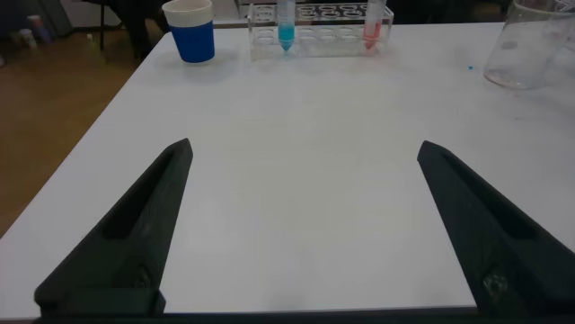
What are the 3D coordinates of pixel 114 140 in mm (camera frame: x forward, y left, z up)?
(355, 207, 25)

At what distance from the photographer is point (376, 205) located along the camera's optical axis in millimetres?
278

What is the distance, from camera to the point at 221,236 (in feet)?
0.843

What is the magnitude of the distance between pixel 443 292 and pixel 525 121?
0.934 feet

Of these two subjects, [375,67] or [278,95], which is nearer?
[278,95]

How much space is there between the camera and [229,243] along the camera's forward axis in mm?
252

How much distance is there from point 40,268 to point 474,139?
457 millimetres

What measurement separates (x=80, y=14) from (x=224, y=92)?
3.138 m

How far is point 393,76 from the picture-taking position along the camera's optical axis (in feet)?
1.515

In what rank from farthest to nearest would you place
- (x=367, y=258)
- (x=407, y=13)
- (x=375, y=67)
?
(x=407, y=13)
(x=375, y=67)
(x=367, y=258)

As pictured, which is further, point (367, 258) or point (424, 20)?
point (424, 20)

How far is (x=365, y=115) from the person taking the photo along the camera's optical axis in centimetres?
38.4

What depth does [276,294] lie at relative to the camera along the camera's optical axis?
0.720 feet

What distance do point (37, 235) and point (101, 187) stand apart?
65 millimetres

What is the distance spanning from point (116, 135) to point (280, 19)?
30.6 cm

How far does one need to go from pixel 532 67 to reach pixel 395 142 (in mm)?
242

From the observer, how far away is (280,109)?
1.305ft

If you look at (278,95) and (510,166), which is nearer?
(510,166)

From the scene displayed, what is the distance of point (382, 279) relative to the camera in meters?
0.226

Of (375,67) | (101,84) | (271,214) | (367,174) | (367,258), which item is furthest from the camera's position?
(101,84)

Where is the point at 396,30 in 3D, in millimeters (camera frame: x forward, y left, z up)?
(598, -236, 272)

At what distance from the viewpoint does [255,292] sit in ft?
0.727

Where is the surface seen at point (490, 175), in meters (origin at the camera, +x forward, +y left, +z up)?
(0.303, -0.219, -0.015)
